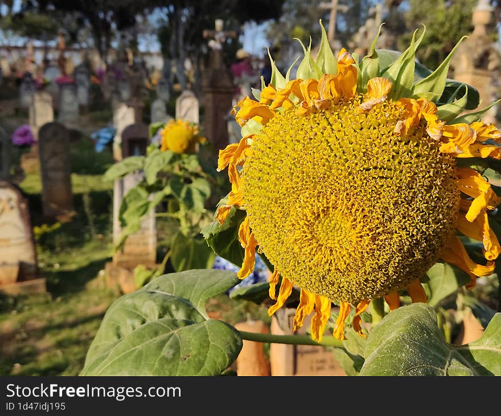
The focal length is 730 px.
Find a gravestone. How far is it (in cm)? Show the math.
Location: (147, 233)
Endpoints: (132, 125), (134, 266)
Apparent size = √((134 - 132)² + (266 - 125)²) = 141 px
Physical size ≈ 91.7 cm
Distance = focal length · physical size / apparent size = 730 · 91.7 / 141 = 474.8 cm
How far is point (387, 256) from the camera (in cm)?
174.4
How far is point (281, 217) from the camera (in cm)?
178.2
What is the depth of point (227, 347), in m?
1.82
